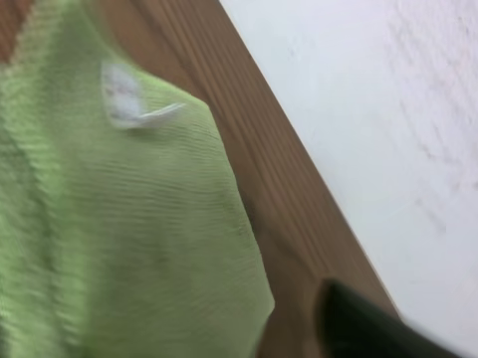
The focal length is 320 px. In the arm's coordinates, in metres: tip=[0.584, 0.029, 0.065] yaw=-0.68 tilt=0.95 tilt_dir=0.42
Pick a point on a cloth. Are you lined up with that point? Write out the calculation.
Cloth: pixel (75, 215)
Going straight down, the gripper lands at: (107, 294)
Offset right in the picture ≈ -0.020 m
Offset up in the picture ≈ 0.036 m
Picture right, in the arm's axes = (cos(yaw), sin(yaw)) = (cos(-0.68), sin(-0.68)) = (0.778, -0.629)
Picture up, in the arm's axes = (-sin(yaw), cos(yaw)) = (0.629, 0.778)
Move = offset right · picture right + offset up · picture up = -0.020 · (0.778, -0.629) + 0.036 · (0.629, 0.778) = (0.007, 0.041) m
Target = tip + move = (0.584, 0.029) + (0.007, 0.041) = (0.591, 0.070) m
Length of the move = √(0.007² + 0.041²) = 0.042 m
Lined up (within 0.02 m)? 0.042 ≥ 0.02, so no
